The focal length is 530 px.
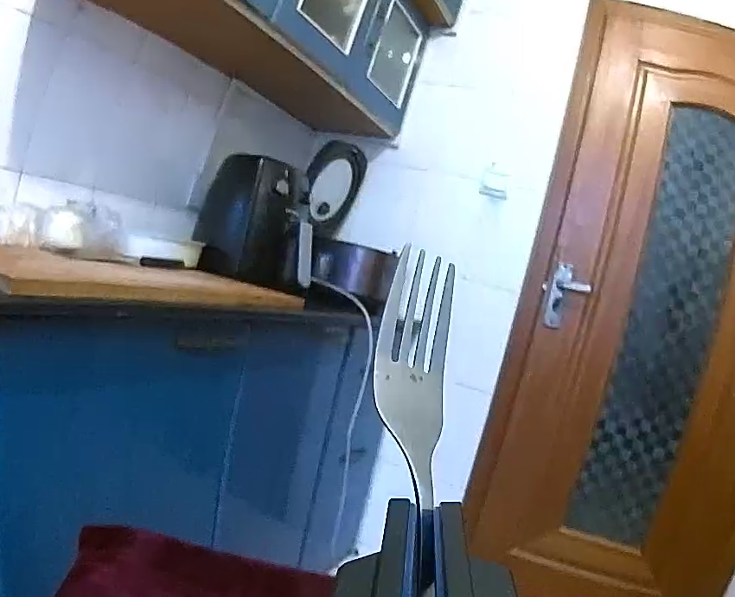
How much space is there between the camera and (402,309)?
0.15m

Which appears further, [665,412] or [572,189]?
[572,189]

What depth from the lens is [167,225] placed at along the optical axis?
1.28 metres

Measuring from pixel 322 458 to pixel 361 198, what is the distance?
0.83m

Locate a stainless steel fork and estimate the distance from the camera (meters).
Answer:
(416,339), 0.147 meters

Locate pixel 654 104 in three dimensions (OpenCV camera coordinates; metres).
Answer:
(0.798, -0.593, 1.315)

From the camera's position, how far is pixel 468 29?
61.92 inches

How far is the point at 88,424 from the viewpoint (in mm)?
587

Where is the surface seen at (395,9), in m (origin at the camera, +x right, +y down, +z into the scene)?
(0.057, -0.836, 1.375)

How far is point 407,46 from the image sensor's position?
1501 mm

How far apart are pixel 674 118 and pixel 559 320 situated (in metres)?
0.69

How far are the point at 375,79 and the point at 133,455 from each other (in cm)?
115.0

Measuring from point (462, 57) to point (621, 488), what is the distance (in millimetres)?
1392

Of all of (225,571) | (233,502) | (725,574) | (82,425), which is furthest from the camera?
(725,574)

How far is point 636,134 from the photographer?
52.43 inches

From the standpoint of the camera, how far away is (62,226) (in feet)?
2.61

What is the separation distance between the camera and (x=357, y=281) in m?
1.39

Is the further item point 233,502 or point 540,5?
point 540,5
